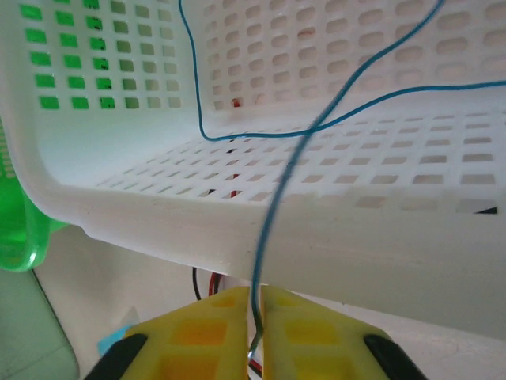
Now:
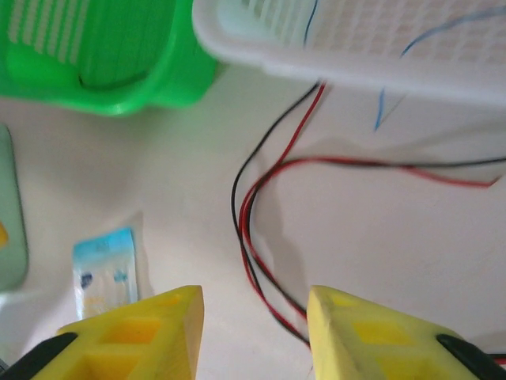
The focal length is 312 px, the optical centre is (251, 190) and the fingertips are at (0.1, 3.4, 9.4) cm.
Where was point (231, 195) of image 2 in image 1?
[196, 289]
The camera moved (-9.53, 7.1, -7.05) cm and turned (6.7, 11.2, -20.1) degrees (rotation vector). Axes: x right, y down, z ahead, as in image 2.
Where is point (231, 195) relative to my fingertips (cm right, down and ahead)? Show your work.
Same point in image 1: (196, 289)
Lens distortion: small
With the camera's turn undone = (196, 289) rotated by (-6.7, -11.2, 20.1) degrees = (85, 299)
Disparity in x = 85 - 231 = -146 px
Pixels from centre = 85 - 251 = -166 px
Depth = (focal length · move right - pixels from centre · move ahead) / disparity = (312 · (-9.53) - (-166) · (-7.05)) / (-146) = (-2973.36 - 1170.3) / (-146) = -4143.66 / (-146) = 28.4 cm
Right of the camera = (x - centre x) · depth / focal length = (231 - 251) · 28.4 / 312 = -1.8 cm
Down from the camera = (y - centre y) · depth / focal length = (195 - 190) · 28.4 / 312 = 0.5 cm
From the fingertips = (right, down, depth) - fingertips = (-1.8, 0.5, 28.4) - (0.1, 3.4, 9.4) = (-1.9, -2.9, 19.0) cm
Between the fingers? no
